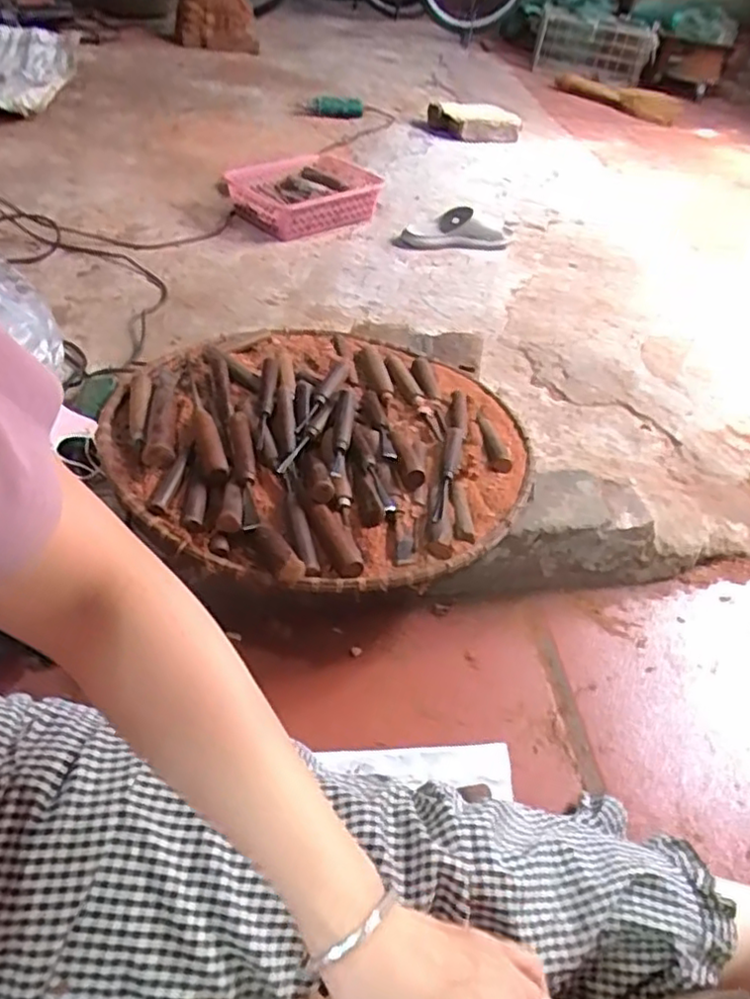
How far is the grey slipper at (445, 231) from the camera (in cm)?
138.5
